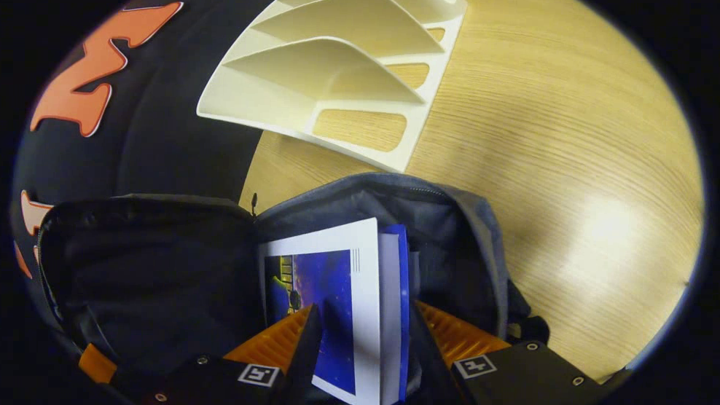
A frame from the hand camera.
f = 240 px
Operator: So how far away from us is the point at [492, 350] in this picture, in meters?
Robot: 0.073 m.
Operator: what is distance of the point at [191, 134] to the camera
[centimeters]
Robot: 40.0 cm.
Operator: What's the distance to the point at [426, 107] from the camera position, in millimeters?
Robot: 213 mm.
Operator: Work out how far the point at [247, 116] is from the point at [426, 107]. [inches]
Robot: 9.4 in.
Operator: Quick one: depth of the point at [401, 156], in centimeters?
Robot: 22.7 cm.
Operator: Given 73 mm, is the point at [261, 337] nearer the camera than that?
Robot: No.
